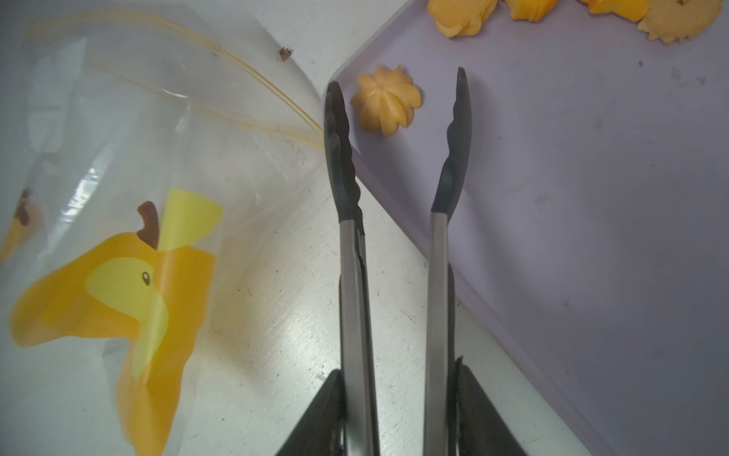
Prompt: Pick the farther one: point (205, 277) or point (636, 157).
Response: point (636, 157)

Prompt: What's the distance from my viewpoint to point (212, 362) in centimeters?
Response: 17.0

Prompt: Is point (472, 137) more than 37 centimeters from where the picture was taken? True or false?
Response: False

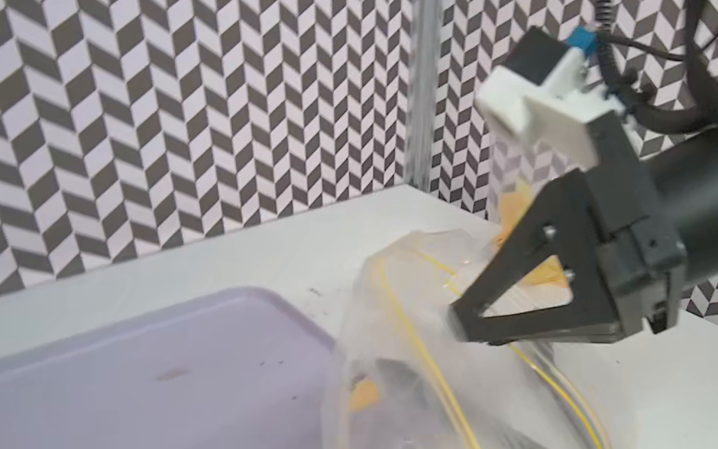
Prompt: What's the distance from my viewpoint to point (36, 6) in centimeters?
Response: 53.5

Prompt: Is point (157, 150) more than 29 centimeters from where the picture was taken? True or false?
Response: True

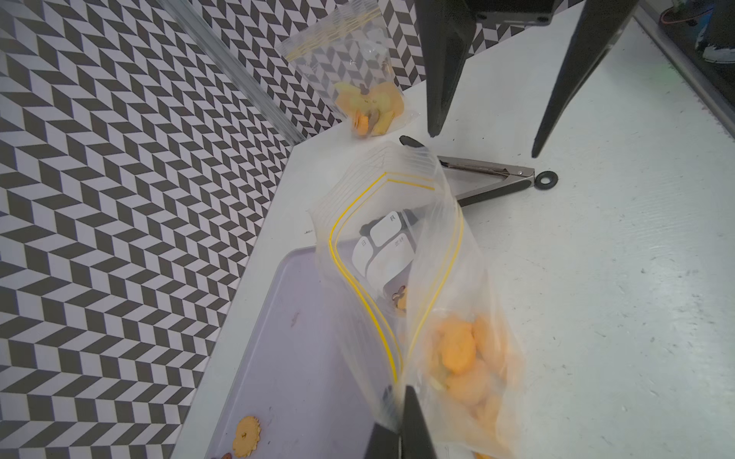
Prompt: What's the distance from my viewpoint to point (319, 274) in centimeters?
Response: 40.5

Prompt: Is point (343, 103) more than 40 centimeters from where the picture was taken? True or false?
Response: True

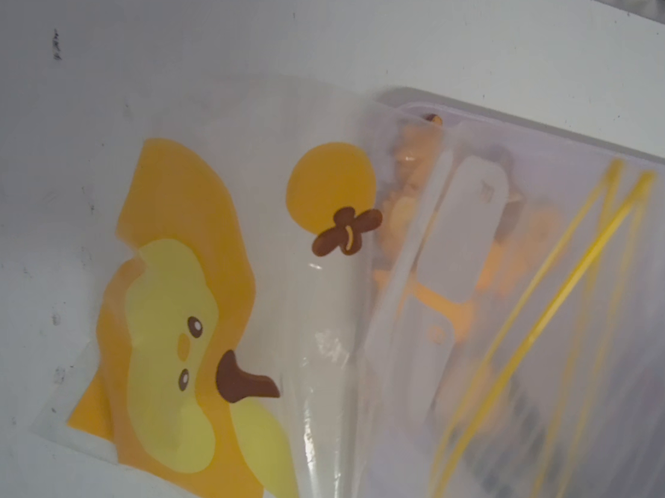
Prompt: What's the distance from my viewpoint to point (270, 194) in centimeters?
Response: 21.6

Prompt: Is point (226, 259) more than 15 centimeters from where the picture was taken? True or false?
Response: True

